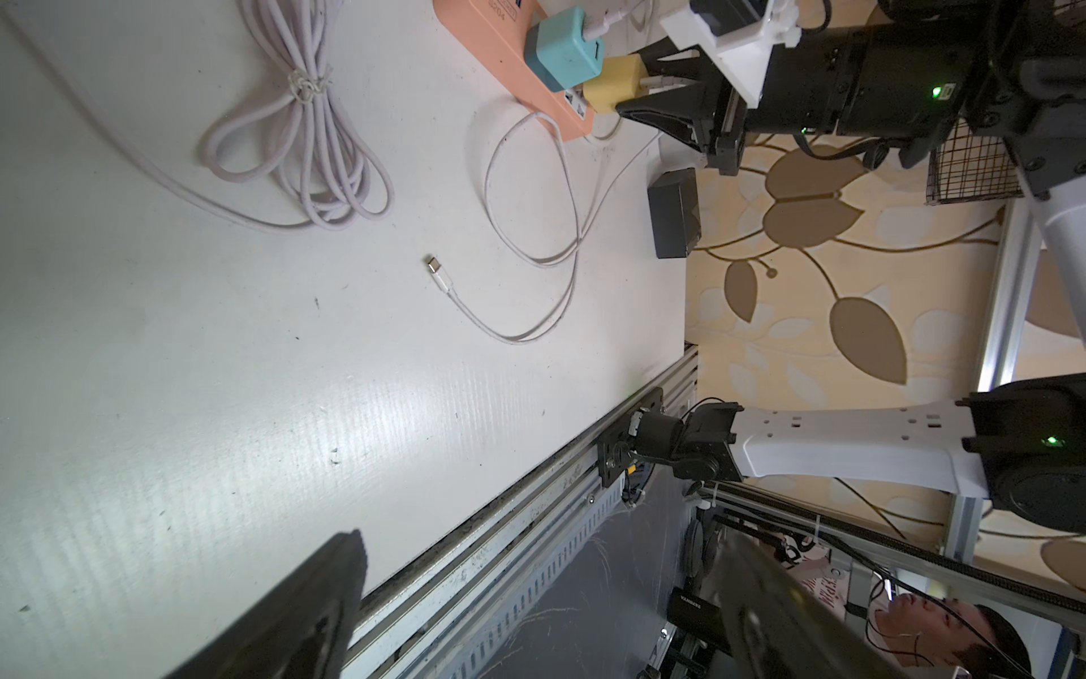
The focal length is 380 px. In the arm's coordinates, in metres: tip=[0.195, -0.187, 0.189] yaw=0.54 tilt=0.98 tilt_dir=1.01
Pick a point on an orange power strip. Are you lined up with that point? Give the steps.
Orange power strip: pixel (488, 24)
Where the gripper would land, going straight down: (275, 422)
Gap right in the image ≈ 0.121 m
Gap up in the image ≈ 0.232 m
Image right, in the arm's axes = (cos(yaw), sin(yaw)) = (cos(0.54), sin(0.54)) = (0.858, 0.514)
Image up, in the arm's axes = (-sin(yaw), cos(yaw)) = (-0.514, 0.858)
Move = gap right × image right + gap up × image up = 0.121 × (0.858, 0.514) + 0.232 × (-0.514, 0.858) = (-0.015, 0.261) m
New position = tip + move = (0.195, -0.187) + (-0.015, 0.261) = (0.180, 0.074) m
Length of the move = √((-0.015)² + 0.261²) = 0.261 m
Lined up (within 0.02 m)? 0.261 ≥ 0.02, so no
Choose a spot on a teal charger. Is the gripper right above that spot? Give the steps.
Teal charger: pixel (563, 57)
Where the gripper would land, going straight down: (275, 422)
Gap right in the image ≈ 0.166 m
Gap up in the image ≈ 0.222 m
Image right, in the arm's axes = (cos(yaw), sin(yaw)) = (cos(0.54), sin(0.54)) = (0.858, 0.514)
Image up, in the arm's axes = (-sin(yaw), cos(yaw)) = (-0.514, 0.858)
Move = gap right × image right + gap up × image up = 0.166 × (0.858, 0.514) + 0.222 × (-0.514, 0.858) = (0.028, 0.276) m
New position = tip + move = (0.195, -0.187) + (0.028, 0.276) = (0.223, 0.089) m
Length of the move = √(0.028² + 0.276²) = 0.277 m
Lined up (within 0.02 m)? 0.277 ≥ 0.02, so no
